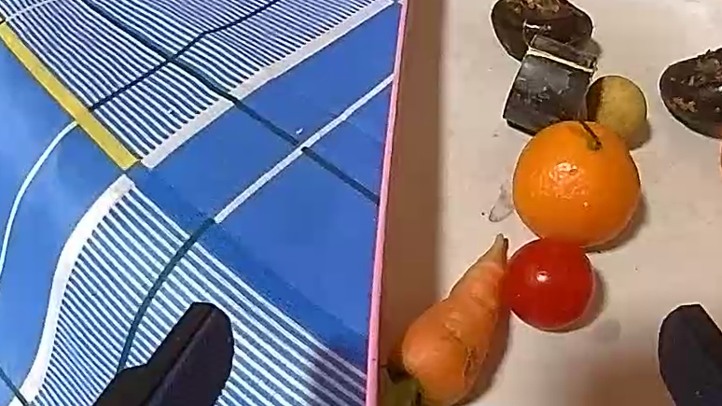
Operator: How wide does the tomato measure in cm? Format: JSON
Robot: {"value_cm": 2.5}
Operator: At what distance from the camera does the carrot appear in cm? Format: JSON
Robot: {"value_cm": 12.9}
Operator: How far away does the big orange @ [576, 188] sit from the point where this was shot in cm? Format: JSON
Robot: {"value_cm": 16.7}
